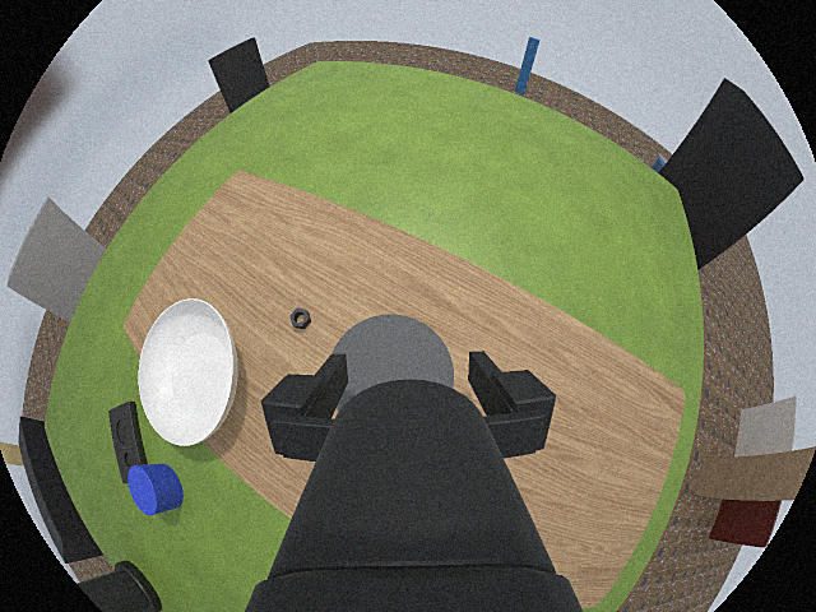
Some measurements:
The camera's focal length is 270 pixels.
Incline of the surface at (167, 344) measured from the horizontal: 41°
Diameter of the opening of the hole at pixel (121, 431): 2.8cm
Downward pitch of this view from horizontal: 68°
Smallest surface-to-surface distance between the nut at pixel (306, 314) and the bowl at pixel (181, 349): 5.4cm
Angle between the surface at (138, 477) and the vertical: 89°
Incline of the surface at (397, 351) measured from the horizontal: 0°
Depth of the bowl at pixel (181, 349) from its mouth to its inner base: 3.0cm
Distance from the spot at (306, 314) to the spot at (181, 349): 15.4cm
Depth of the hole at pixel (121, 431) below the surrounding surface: 0.3cm
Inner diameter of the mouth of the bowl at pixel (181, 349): 13.3cm
